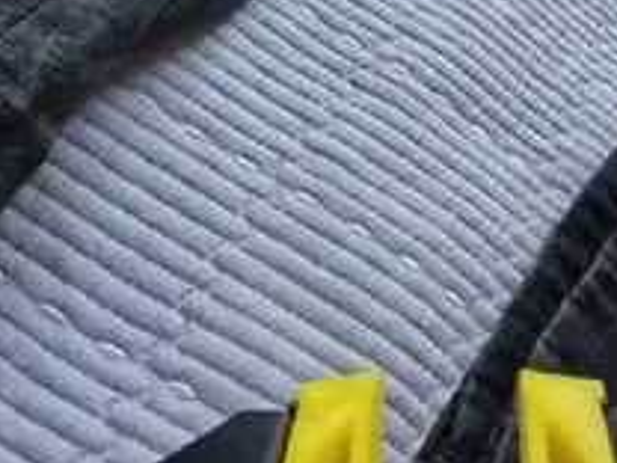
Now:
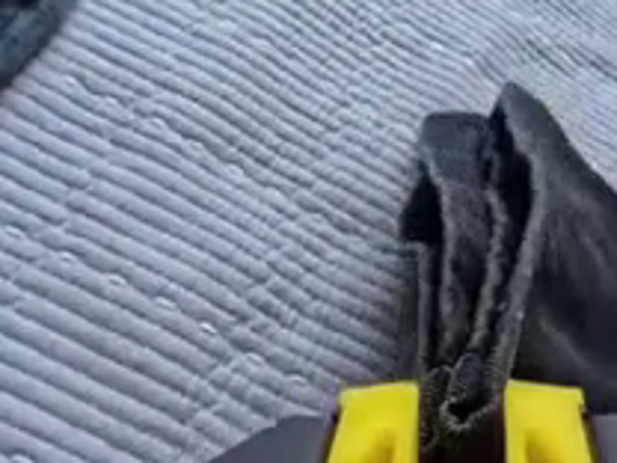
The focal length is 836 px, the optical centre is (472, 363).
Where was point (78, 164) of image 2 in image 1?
[316, 101]
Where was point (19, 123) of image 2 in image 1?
[252, 48]
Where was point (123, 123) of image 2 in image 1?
[362, 64]
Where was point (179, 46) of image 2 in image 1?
out of view
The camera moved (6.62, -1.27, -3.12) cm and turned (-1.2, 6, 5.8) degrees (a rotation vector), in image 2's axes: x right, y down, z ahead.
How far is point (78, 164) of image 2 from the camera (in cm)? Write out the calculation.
Same point in image 1: (316, 101)
Lens distortion: too large to triangulate
Depth ≈ 32.7 cm
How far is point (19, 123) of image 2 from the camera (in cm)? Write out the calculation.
Same point in image 1: (252, 48)
Lens distortion: too large to triangulate
Depth ≈ 31.9 cm
